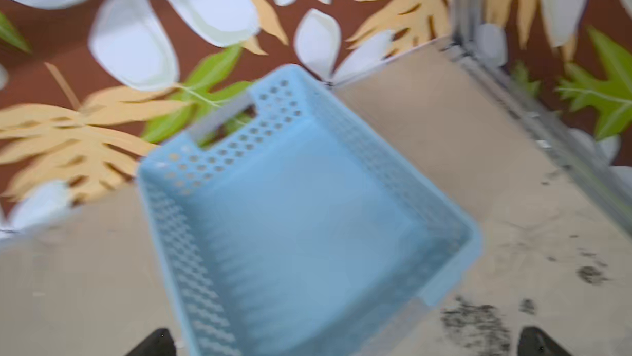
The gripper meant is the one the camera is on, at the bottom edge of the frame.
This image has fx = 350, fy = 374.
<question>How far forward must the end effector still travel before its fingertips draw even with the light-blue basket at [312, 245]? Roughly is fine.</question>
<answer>About 9 in along the axis.</answer>
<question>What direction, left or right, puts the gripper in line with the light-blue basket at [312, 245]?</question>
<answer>Left, no doubt.</answer>
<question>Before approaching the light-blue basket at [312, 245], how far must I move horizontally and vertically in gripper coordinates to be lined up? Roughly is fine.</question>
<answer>It's 1 in left and 6 in down in the gripper's frame.</answer>
